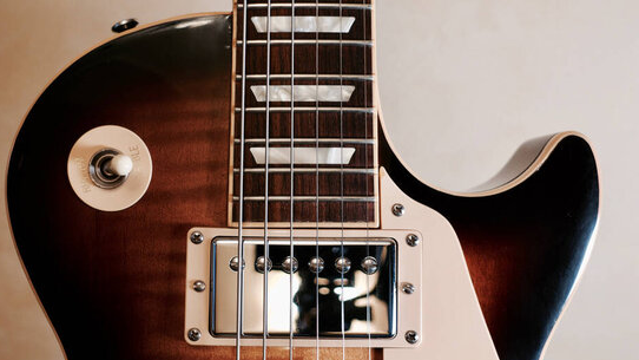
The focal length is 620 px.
What's the camera's distance to the fret wire at [308, 198]?
Answer: 9.7 inches
The fret wire at [308, 198] from point [516, 197], distance?
Answer: 3.3 inches
distance point [324, 274] and point [294, 261]
Answer: 0.5 inches
How far off is point [294, 261] from whoever took this picture?
Answer: 9.4 inches
Checking: how far is point [328, 285] from my camera right now?
Answer: 9.4 inches
is the camera less than 20 inches away from point [516, 197]
Answer: Yes
